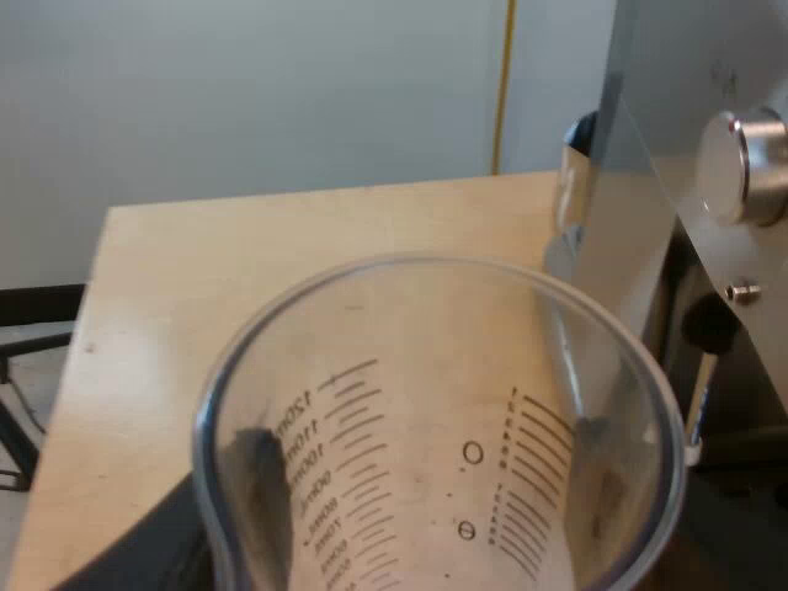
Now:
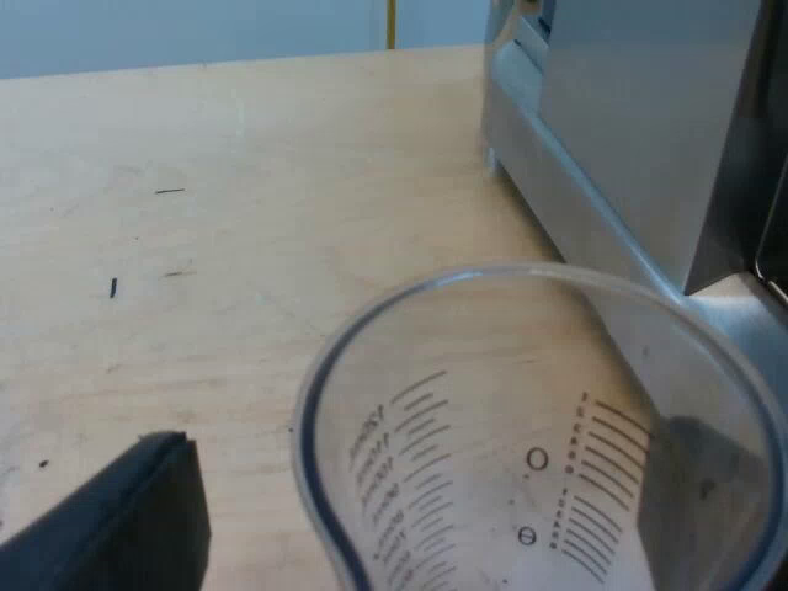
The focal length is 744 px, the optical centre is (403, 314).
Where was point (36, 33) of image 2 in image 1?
[220, 70]
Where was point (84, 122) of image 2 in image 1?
[295, 252]
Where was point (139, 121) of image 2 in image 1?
[328, 252]
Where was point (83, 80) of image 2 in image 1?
[289, 209]
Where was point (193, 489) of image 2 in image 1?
on the gripper
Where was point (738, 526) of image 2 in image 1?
on the gripper
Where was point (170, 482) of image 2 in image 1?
on the gripper
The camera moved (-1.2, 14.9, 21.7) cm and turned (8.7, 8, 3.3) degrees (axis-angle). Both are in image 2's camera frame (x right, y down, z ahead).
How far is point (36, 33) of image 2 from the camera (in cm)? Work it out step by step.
Same point in image 1: (220, 70)
Lens distortion: small
Corrected for the turn = (220, 70) rotated by (-8.7, -8, -3.3) degrees = (103, 196)
Parallax in y = 196 - 33 = 163 px
Pixels from centre = 196 - 314 = -118 px
Depth = (focal length * move down - pixels from centre * move ahead) / parallax = (744 * 14.9 - (-118) * 21.7) / 163 = (11085.6 - (-2560.6)) / 163 = 13646.2 / 163 = 83.7 cm
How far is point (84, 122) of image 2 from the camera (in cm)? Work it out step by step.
Same point in image 1: (295, 252)
Lens distortion: small
Corrected for the turn = (295, 252) rotated by (-8.7, -8, -3.3) degrees = (186, 375)
Parallax in y = 375 - 122 = 253 px
Pixels from centre = 375 - 314 = 61 px
Depth = (focal length * move down - pixels from centre * move ahead) / parallax = (744 * 14.9 - 61 * 21.7) / 253 = (11085.6 - 1323.7) / 253 = 9761.9 / 253 = 38.6 cm
